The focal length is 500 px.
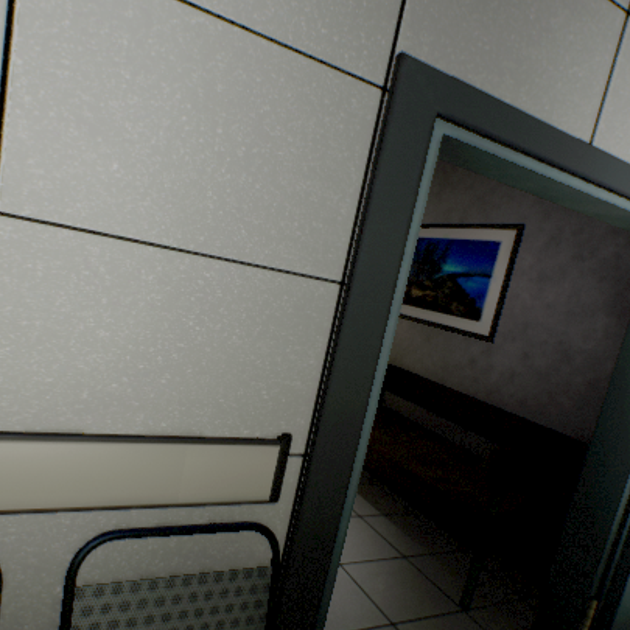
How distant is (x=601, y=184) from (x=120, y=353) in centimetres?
160

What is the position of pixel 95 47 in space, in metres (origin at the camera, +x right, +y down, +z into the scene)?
(-0.43, -0.51, 0.98)

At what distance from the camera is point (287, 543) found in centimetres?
140

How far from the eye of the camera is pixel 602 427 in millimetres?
2373

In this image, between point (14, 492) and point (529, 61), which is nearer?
point (14, 492)

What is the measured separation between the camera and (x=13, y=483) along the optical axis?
968 millimetres

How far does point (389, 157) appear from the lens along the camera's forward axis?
1.32 meters

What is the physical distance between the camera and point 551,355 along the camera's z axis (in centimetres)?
351

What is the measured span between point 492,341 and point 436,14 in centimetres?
295

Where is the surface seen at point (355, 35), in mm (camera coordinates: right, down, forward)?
(89, -655, 1248)

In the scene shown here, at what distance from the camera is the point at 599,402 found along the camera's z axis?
319 cm

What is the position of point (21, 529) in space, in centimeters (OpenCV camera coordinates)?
(-66, 48, 103)

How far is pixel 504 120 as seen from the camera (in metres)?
1.49

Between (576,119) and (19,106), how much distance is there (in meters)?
1.56

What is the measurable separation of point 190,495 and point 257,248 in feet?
2.05

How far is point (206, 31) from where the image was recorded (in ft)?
3.53

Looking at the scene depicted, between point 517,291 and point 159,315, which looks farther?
point 517,291

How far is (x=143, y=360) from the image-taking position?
1114mm

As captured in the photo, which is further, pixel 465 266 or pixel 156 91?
pixel 465 266

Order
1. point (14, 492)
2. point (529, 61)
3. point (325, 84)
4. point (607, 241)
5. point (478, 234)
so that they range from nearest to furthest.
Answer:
point (14, 492) < point (325, 84) < point (529, 61) < point (607, 241) < point (478, 234)

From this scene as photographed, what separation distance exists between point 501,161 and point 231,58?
87cm

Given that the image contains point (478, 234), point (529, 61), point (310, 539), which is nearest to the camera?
point (310, 539)

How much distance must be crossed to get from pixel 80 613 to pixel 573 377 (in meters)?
3.21
